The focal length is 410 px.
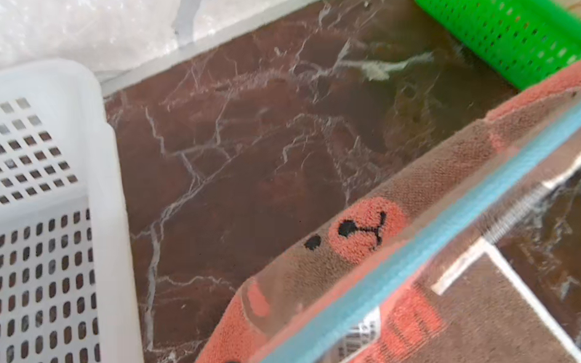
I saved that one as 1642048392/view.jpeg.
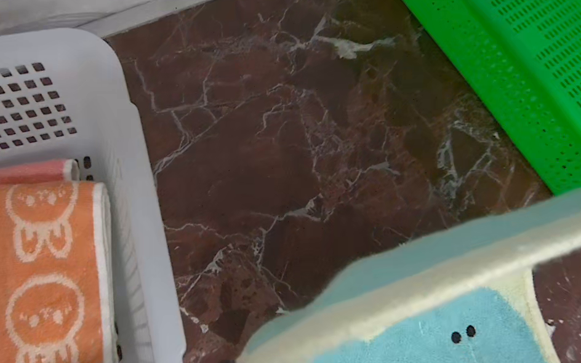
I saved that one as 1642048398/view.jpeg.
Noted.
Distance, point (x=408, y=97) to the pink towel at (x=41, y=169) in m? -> 0.334 m
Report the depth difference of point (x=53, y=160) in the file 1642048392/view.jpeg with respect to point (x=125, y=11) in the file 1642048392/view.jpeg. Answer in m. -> -0.071 m
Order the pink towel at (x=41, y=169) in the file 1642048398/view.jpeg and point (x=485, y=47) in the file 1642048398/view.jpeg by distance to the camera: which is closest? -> The pink towel at (x=41, y=169) in the file 1642048398/view.jpeg
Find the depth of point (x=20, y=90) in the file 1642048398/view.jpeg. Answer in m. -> 0.272 m
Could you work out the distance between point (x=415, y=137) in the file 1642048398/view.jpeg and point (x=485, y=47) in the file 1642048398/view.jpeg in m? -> 0.093 m
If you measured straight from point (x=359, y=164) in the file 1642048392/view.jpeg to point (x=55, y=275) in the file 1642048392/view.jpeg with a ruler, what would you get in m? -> 0.237 m
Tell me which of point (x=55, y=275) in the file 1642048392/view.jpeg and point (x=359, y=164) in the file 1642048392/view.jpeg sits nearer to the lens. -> Point (x=55, y=275) in the file 1642048392/view.jpeg
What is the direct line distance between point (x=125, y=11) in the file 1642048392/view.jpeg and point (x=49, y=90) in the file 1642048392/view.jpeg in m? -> 0.142 m
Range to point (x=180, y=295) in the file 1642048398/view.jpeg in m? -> 0.330 m
